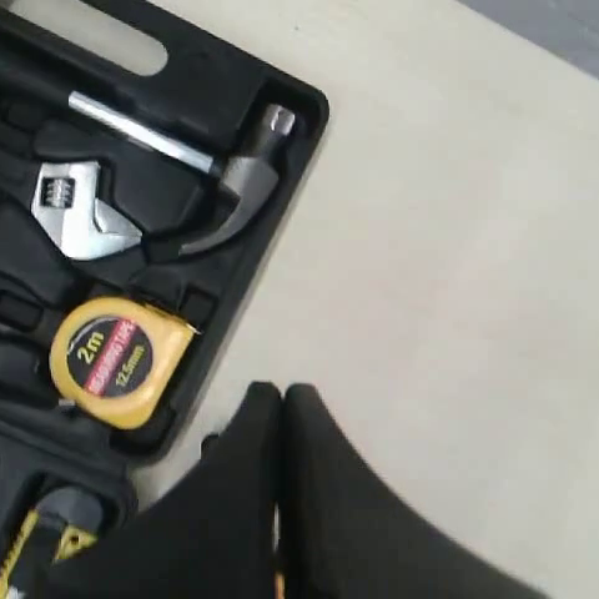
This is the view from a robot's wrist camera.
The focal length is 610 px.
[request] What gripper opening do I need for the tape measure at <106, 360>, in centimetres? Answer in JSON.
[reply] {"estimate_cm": 5.5}
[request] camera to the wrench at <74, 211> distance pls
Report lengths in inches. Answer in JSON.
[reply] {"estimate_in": 11.5}
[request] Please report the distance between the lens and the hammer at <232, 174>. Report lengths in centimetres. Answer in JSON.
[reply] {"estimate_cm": 30.5}
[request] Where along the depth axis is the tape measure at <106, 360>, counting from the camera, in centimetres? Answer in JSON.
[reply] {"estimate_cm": 28.1}
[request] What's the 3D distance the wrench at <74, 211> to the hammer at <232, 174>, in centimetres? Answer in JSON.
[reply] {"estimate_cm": 7.8}
